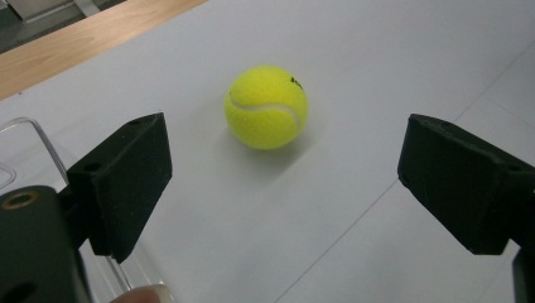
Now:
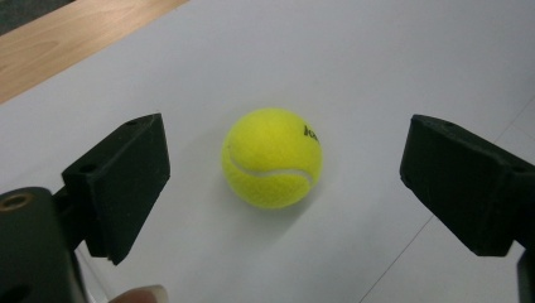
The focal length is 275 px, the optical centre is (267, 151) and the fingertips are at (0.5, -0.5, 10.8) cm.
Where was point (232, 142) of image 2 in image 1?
[233, 88]
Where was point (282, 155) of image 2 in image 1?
[272, 93]
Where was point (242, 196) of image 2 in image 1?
[241, 134]
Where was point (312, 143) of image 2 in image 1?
[297, 89]
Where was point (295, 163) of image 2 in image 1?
[283, 100]
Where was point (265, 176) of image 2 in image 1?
[258, 109]
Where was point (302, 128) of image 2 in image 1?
[289, 77]
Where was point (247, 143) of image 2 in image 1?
[245, 86]
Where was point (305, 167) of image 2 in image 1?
[292, 104]
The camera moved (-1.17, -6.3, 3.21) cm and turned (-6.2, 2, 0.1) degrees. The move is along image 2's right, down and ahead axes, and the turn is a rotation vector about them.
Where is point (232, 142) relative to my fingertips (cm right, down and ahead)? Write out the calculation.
Same point in image 1: (233, 88)
Lens distortion: small
Corrected for the turn = (233, 88) rotated by (6.2, -2, -0.1) degrees = (222, 55)
Parallax in y = 55 - 142 = -87 px
Pixels from centre = 55 - 151 = -96 px
Depth = (focal length * move down - pixels from centre * move ahead) / parallax = (275 * (-6.3) - (-96) * 3.21) / (-87) = (-1732.5 - (-308.16)) / (-87) = -1424.34 / (-87) = 16.4 cm
Right of the camera = (x - centre x) * depth / focal length = (232 - 267) * 16.4 / 275 = -2.1 cm
Down from the camera = (y - centre y) * depth / focal length = (142 - 151) * 16.4 / 275 = -0.5 cm
Offset = (right, down, depth) - fingertips = (-2.1, -0.5, 16.4) - (0.5, -0.5, 10.8) = (-2.6, 0.0, 5.6) cm
Is that point where the fingertips would close? no
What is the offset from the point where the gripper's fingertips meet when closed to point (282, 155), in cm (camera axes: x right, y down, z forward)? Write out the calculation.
Same point in image 1: (272, 93)
Lens distortion: small
Corrected for the turn = (272, 93) rotated by (6.2, -2, -0.1) degrees = (262, 61)
Parallax in y = 61 - 155 = -94 px
Pixels from centre = 61 - 151 = -90 px
Depth = (focal length * move down - pixels from centre * move ahead) / parallax = (275 * (-6.3) - (-90) * 3.21) / (-94) = (-1732.5 - (-288.9)) / (-94) = -1443.6 / (-94) = 15.4 cm
Right of the camera = (x - centre x) * depth / focal length = (282 - 267) * 15.4 / 275 = 0.8 cm
Down from the camera = (y - centre y) * depth / focal length = (155 - 151) * 15.4 / 275 = 0.2 cm
Offset = (right, down, depth) - fingertips = (0.8, 0.2, 15.4) - (0.5, -0.5, 10.8) = (0.3, 0.7, 4.6) cm
Is that point where the fingertips would close? no
